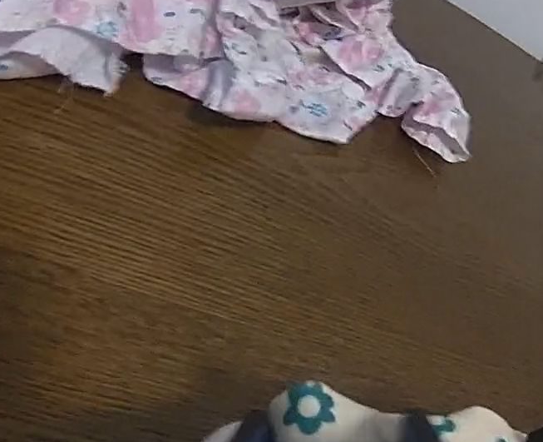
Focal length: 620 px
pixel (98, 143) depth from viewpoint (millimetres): 240
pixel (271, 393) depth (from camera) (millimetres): 206
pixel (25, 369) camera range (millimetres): 170
